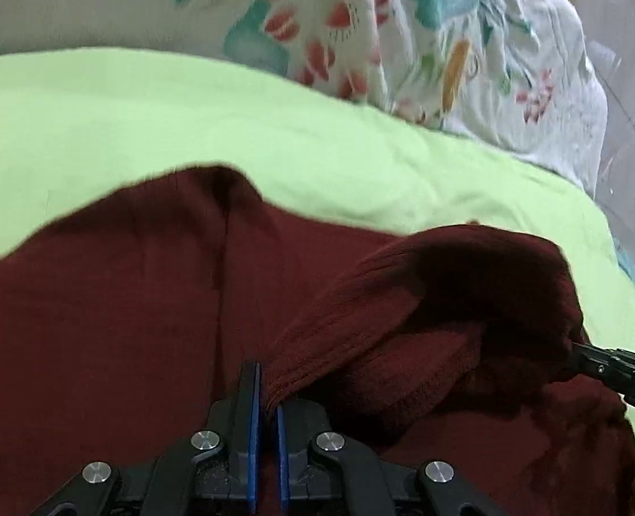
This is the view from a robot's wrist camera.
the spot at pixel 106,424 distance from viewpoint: 101 mm.
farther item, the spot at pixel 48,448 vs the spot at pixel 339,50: The spot at pixel 339,50.
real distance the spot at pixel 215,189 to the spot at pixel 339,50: 304 mm.
